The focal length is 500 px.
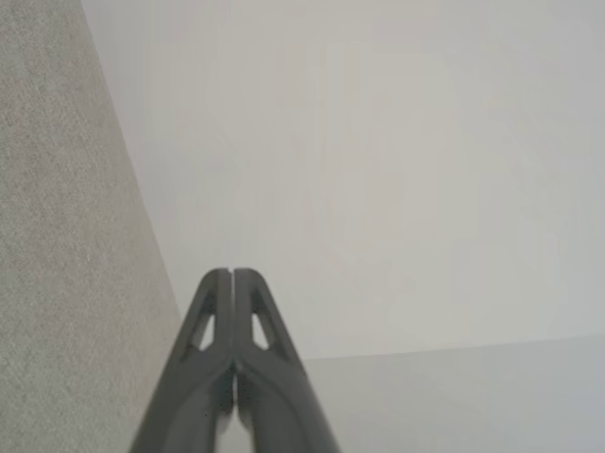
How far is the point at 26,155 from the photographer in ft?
0.759

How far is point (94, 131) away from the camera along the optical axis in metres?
0.323

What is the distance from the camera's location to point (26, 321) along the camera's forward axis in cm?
21.9

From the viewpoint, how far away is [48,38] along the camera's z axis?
0.273 metres

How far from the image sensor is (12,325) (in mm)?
208

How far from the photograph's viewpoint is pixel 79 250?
0.909ft

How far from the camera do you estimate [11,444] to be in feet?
0.669

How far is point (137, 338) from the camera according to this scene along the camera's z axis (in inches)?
14.12

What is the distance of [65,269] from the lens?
0.853 feet
